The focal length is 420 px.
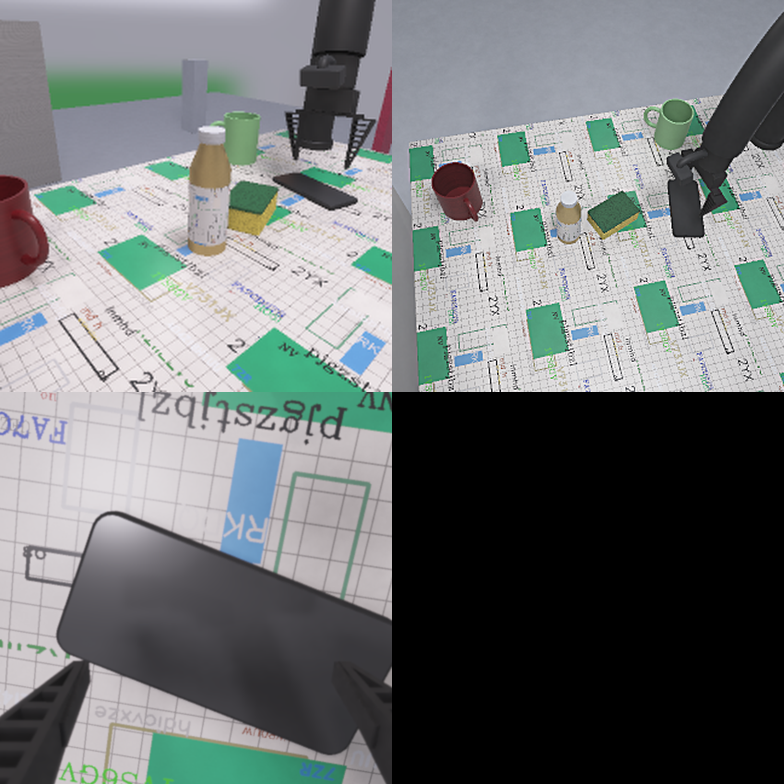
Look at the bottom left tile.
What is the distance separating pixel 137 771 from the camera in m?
0.209

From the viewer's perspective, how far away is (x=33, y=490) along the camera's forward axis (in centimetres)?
18.1

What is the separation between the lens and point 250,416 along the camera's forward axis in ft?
0.564

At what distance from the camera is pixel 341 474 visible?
0.176 meters

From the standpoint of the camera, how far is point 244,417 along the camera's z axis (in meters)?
0.172

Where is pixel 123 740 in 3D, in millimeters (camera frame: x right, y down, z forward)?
(-36, 75, 205)

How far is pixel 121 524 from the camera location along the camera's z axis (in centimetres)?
17.5

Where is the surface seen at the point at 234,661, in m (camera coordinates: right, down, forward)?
(0.016, 0.033, 0.186)

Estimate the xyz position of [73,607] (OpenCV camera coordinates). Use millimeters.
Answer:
(-54, 9, 183)

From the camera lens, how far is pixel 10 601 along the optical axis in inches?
7.55

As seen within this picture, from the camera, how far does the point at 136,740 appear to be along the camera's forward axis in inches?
8.07

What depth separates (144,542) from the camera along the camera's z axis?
176 mm
